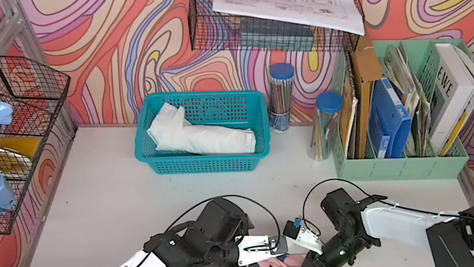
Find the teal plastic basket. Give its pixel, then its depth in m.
(249, 109), 1.188 m
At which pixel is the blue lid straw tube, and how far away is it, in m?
(324, 120), 1.045 m
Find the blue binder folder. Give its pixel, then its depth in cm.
(390, 120), 96.9 cm
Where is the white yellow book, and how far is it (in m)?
(461, 87), 0.939 m
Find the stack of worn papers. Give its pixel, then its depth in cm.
(404, 78), 97.0 cm
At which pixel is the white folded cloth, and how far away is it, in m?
(171, 130), 1.119 m
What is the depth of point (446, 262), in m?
0.520
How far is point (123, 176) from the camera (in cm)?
111.1
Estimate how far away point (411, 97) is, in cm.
95.8
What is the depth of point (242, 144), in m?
1.077
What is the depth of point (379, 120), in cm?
101.3
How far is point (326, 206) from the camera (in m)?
0.848
